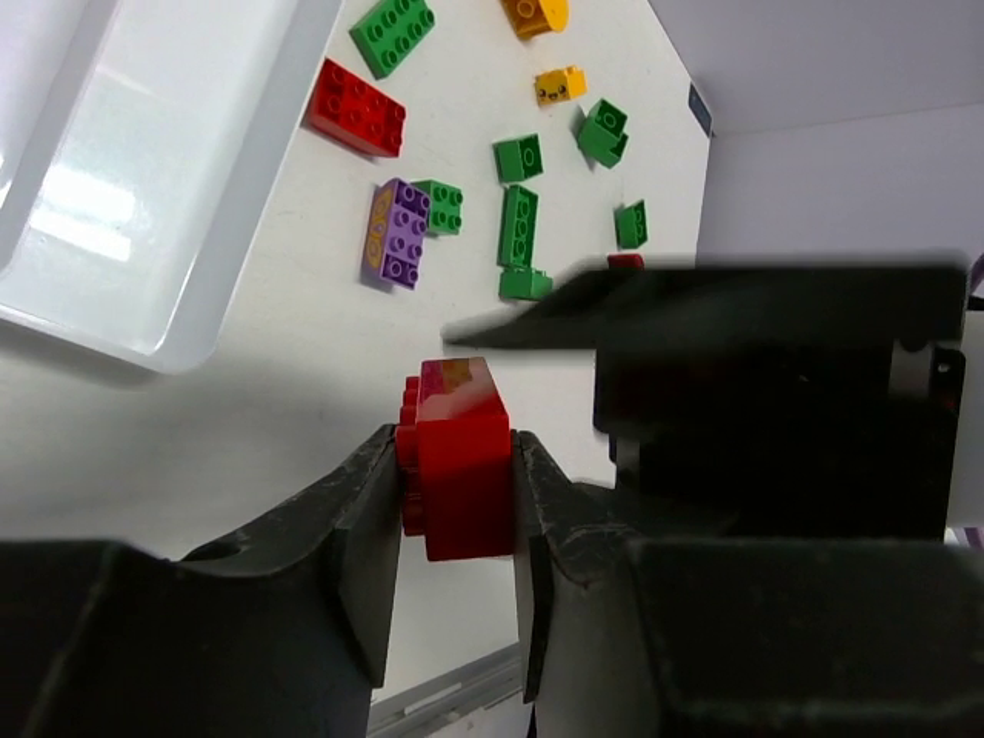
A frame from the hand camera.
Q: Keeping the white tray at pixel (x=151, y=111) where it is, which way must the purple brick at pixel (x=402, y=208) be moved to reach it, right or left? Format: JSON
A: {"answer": "left"}
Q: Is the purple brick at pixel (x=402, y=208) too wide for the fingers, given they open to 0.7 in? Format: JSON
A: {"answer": true}
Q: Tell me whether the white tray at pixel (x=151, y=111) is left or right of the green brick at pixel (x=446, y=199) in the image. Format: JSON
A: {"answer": "left"}
